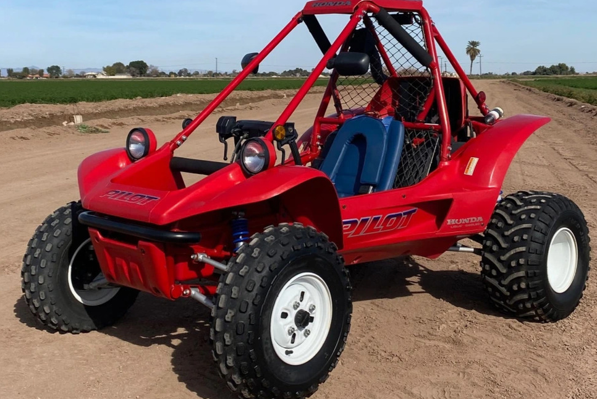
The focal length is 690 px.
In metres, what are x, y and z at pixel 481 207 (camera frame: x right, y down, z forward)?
(1.18, 0.05, 4.42)

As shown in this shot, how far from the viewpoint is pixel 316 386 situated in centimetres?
343

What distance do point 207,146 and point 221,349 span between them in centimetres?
964

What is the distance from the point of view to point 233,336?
3.10m

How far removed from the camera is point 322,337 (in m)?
3.54

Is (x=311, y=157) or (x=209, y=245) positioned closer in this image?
(x=209, y=245)

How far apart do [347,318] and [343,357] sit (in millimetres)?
464

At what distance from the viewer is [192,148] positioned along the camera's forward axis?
1232cm

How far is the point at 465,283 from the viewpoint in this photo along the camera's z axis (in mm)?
5363

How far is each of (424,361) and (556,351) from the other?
2.76ft

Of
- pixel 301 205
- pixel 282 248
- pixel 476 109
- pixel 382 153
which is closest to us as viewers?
pixel 282 248

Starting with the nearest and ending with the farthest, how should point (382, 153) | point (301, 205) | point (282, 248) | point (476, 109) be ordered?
point (282, 248) → point (301, 205) → point (382, 153) → point (476, 109)

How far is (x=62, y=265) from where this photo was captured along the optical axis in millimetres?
4059

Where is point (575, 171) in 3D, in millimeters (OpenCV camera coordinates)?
(4182, -430, 10370)

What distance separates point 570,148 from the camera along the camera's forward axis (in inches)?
513

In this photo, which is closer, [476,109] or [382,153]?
[382,153]

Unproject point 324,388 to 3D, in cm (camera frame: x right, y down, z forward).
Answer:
(13, 99, 360)

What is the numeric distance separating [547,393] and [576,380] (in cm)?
26

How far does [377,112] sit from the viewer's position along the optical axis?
17.5 feet

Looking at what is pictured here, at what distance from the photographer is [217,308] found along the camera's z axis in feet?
10.3

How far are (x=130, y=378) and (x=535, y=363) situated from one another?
226 centimetres

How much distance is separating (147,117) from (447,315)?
48.2 ft

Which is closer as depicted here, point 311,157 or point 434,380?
point 434,380
